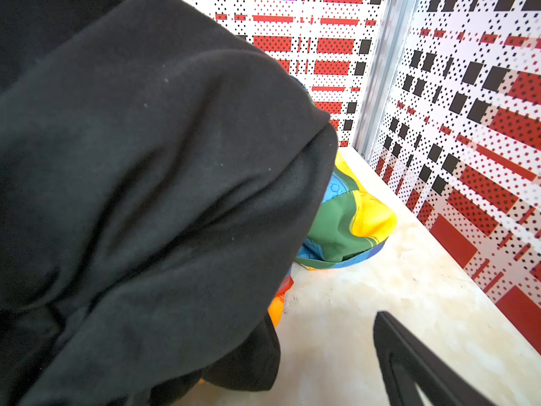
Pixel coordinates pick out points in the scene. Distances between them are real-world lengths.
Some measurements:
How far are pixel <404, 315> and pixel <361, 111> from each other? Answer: About 0.379 m.
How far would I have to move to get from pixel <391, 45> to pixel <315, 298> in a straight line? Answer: About 0.413 m.
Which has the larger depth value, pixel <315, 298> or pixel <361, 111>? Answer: Pixel <361, 111>.
